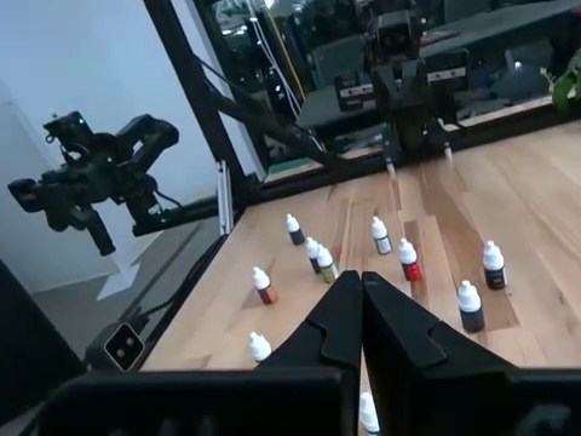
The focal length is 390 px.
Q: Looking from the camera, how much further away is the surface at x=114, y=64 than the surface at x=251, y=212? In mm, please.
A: 1985
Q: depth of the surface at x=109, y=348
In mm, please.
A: 439
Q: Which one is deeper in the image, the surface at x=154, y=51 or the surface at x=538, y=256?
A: surface at x=154, y=51
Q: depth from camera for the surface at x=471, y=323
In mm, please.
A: 323
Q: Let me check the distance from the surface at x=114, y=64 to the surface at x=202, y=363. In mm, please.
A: 2869
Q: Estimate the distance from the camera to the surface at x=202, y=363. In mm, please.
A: 431
